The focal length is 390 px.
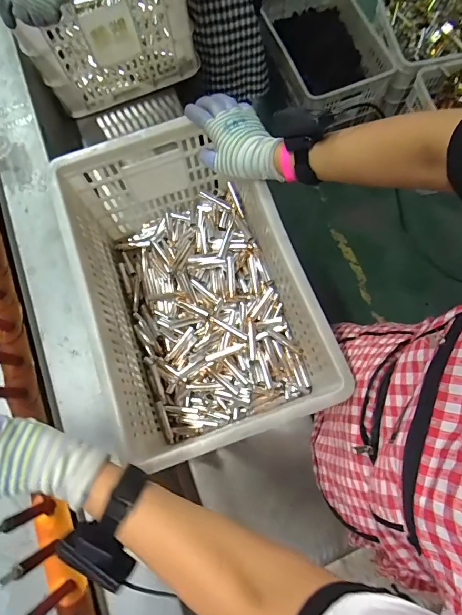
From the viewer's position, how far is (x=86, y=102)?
2.941 feet

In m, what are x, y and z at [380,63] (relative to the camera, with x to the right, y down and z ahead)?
(0.575, -0.937, 1.491)

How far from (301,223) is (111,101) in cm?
87.5

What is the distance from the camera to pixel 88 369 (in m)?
0.589

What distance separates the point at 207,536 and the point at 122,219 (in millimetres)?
605

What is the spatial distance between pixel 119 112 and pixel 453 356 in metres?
0.922

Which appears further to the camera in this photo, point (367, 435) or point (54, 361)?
point (54, 361)

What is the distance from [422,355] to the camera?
15.08 inches

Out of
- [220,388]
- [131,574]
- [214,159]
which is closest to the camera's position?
[131,574]

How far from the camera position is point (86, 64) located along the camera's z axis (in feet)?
2.665

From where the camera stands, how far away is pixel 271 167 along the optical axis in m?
0.511

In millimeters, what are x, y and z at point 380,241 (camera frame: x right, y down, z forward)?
(580, -256, 1504)

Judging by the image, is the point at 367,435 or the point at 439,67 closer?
the point at 367,435

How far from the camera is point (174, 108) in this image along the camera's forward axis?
3.057ft

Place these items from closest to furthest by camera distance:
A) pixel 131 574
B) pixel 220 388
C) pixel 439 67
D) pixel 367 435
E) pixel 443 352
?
pixel 443 352
pixel 131 574
pixel 367 435
pixel 220 388
pixel 439 67

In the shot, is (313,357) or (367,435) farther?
(313,357)

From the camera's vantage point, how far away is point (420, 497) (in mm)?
281

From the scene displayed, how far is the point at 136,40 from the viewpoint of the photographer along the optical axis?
0.807 meters

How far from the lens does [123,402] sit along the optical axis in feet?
1.695

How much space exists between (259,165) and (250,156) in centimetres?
2.0

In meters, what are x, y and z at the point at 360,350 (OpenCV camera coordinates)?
(0.188, 0.062, 0.564)

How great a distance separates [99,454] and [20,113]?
2.163 feet

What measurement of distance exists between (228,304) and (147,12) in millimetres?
599
